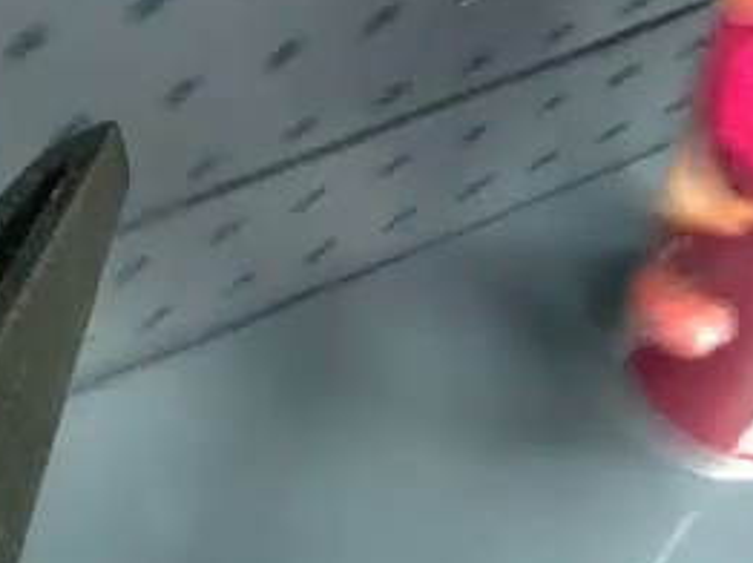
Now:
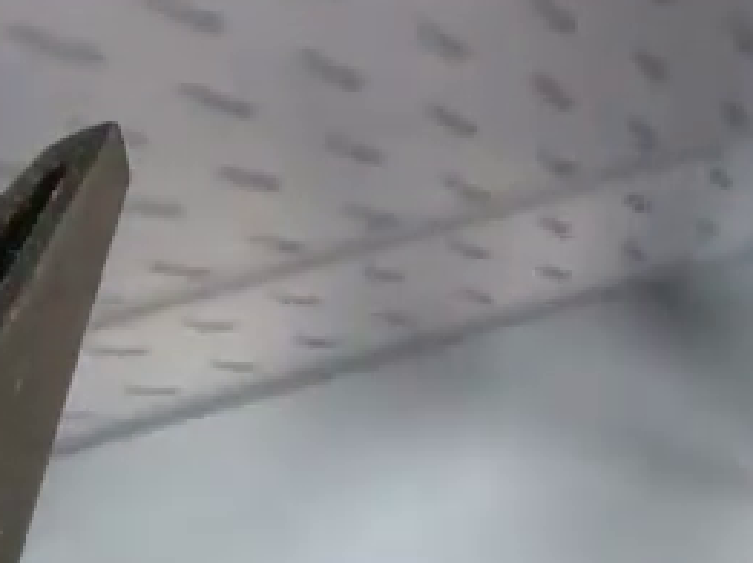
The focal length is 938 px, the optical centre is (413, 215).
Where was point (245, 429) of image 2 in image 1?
[90, 415]
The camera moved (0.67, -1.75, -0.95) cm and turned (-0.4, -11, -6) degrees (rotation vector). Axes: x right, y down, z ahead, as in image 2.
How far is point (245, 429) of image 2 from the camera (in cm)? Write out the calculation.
In image 1: (90, 415)
Lens distortion: small
Without the rotation = (90, 415) rotated by (0.4, 11, 6) degrees = (264, 375)
Parallax in y = 375 - 429 = -54 px
Pixels from centre = 375 - 215 = 160 px
Depth = (focal length × move down - pixels from centre × move ahead) / parallax = (938 × (-1.75) - 160 × (-0.95)) / (-54) = (-1641.5 - (-152)) / (-54) = -1489.5 / (-54) = 27.6 cm
